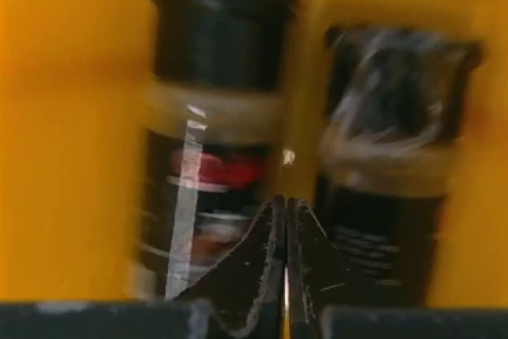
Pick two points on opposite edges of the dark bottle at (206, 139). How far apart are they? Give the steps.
True size: about 3.5 cm
Edges: (146, 135), (271, 145)
Size in the image = sqrt((271 - 146)^2 + (145 - 135)^2) = 125 px
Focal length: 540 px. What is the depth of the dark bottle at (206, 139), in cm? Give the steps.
Depth = focal length * true size / size in the image = 540 * 3.5 / 125 = 15.1 cm
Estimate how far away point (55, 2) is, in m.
0.13
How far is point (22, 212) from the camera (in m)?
0.14
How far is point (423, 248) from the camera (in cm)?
15.1
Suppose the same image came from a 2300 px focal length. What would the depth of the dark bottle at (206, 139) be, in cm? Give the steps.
Depth = focal length * true size / size in the image = 2300 * 3.5 / 125 = 64.4 cm
